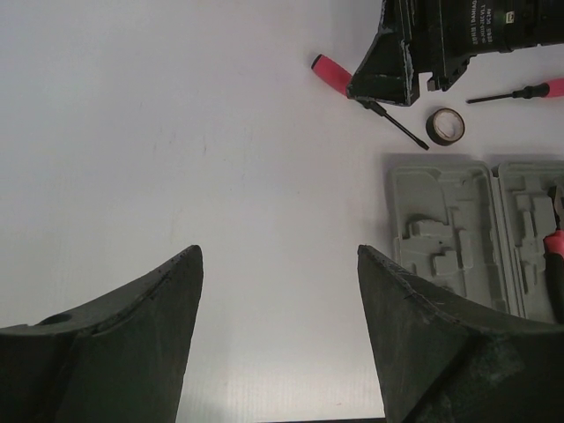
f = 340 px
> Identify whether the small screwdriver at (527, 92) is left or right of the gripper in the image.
right
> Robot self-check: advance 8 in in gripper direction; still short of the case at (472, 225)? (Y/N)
N
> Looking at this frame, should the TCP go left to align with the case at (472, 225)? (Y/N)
N
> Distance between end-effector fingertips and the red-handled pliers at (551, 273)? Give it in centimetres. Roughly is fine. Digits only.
38
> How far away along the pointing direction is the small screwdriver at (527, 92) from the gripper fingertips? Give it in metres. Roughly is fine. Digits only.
0.30
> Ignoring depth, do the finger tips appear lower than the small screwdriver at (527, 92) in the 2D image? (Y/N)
Y
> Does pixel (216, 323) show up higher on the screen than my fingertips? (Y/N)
N
